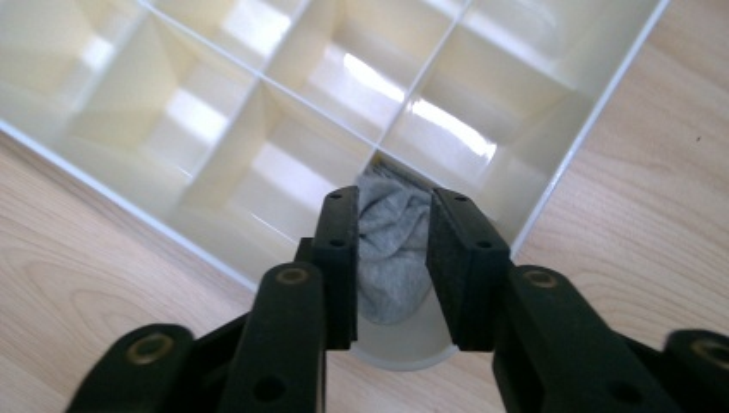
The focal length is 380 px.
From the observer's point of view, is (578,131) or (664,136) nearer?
(578,131)

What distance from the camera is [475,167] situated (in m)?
0.199

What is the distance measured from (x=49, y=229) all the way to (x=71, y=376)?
0.080 m

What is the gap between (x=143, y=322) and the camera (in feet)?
0.653

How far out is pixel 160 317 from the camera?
0.653ft

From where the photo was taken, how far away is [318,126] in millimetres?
184

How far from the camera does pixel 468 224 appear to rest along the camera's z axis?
8.4 centimetres

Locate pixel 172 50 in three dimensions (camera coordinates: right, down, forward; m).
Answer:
(-0.095, -0.077, 0.185)

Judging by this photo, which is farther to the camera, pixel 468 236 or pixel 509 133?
pixel 509 133

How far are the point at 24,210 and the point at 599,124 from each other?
0.318m

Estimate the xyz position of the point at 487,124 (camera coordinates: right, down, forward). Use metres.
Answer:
(0.066, -0.044, 0.200)

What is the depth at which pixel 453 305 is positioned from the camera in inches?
3.23

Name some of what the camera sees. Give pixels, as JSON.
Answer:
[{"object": "grey cloth", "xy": [391, 250]}]

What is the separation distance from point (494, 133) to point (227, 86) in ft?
0.481

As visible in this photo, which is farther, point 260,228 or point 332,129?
point 260,228

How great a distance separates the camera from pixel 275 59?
6.27 inches

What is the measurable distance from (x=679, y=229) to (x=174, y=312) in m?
0.274

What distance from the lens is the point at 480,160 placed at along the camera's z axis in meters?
0.200
